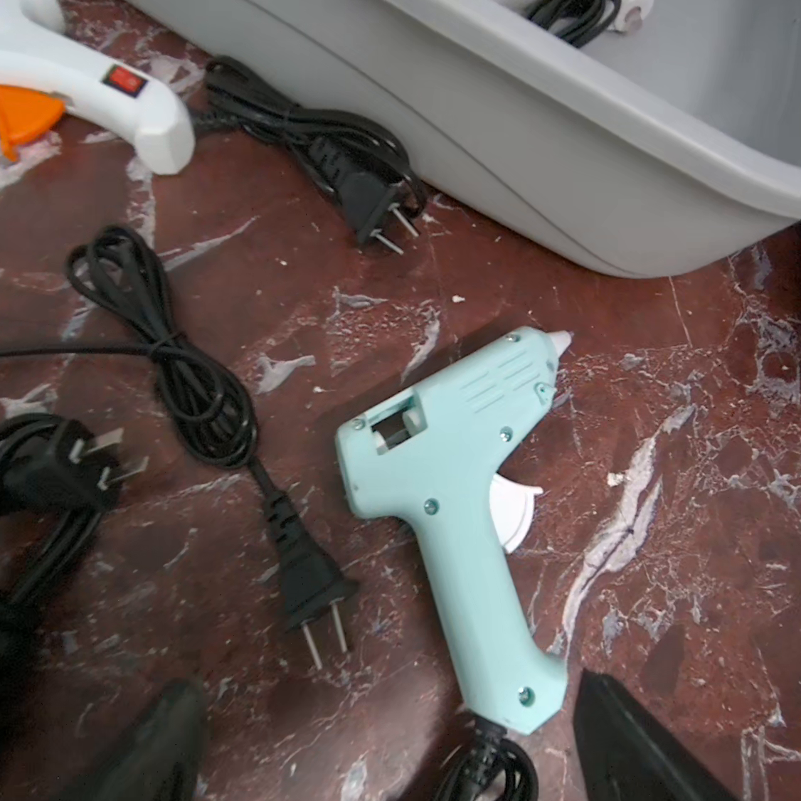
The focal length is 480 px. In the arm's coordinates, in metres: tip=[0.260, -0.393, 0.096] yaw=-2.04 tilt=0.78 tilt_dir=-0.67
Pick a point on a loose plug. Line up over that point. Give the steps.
Loose plug: at (311, 590)
Where the gripper would land: (343, 643)
Offset right in the image: about -0.014 m
Offset up in the image: about 0.018 m
Image right, in the arm's axes = (cos(yaw), sin(yaw)) = (cos(-2.04), sin(-2.04)) = (-0.452, -0.892)
Image up, in the arm's axes = (-sin(yaw), cos(yaw)) = (0.892, -0.452)
Move = offset right * image right + offset up * image up = -0.014 * (-0.452, -0.892) + 0.018 * (0.892, -0.452) = (0.022, 0.004) m
Target = tip + move = (0.260, -0.393) + (0.022, 0.004) = (0.282, -0.389) m
Distance to move = sqrt(0.022^2 + 0.004^2) = 0.022 m
Lined up already (within 0.02 m)? 0.022 >= 0.02, so no
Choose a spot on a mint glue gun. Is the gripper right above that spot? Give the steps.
Mint glue gun: at (447, 473)
Where the gripper would land: (343, 643)
Offset right in the image: about 0.033 m
Offset up in the image: about 0.055 m
Image right, in the arm's axes = (cos(yaw), sin(yaw)) = (cos(-2.04), sin(-2.04)) = (-0.452, -0.892)
Image up, in the arm's axes = (-sin(yaw), cos(yaw)) = (0.892, -0.452)
Move = offset right * image right + offset up * image up = 0.033 * (-0.452, -0.892) + 0.055 * (0.892, -0.452) = (0.034, -0.054) m
Target = tip + move = (0.260, -0.393) + (0.034, -0.054) = (0.294, -0.447) m
Distance to move = sqrt(0.034^2 + (-0.054)^2) = 0.064 m
Lined up (within 0.02 m)? 0.064 >= 0.02, so no
